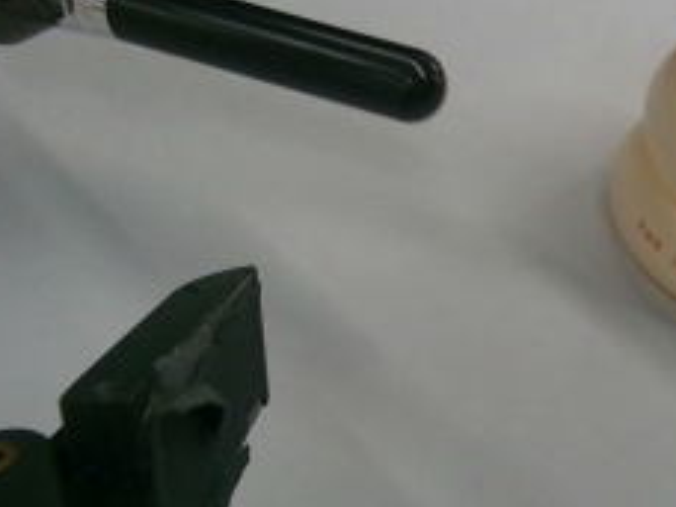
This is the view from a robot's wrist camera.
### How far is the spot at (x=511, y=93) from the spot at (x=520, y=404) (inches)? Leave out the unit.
5.9

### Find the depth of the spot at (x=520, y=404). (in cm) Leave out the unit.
18.5

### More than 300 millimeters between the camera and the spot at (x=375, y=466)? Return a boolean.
False

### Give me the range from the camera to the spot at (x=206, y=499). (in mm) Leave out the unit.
78

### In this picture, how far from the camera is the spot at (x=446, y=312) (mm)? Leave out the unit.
205

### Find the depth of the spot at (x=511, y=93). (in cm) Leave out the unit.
27.7

